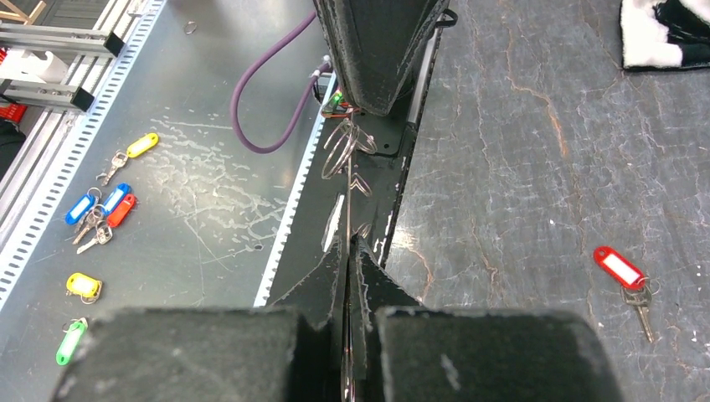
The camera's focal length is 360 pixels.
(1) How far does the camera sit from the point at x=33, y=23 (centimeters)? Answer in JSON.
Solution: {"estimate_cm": 196.2}
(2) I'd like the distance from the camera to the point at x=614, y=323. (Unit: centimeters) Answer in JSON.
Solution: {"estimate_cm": 33.7}
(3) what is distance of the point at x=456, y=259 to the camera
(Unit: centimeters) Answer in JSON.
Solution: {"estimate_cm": 38.3}
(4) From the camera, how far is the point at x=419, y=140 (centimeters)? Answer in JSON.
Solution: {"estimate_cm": 43.9}
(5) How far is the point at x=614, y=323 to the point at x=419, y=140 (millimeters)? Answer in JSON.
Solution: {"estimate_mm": 271}
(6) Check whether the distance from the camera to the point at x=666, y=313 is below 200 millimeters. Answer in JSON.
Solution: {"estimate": false}
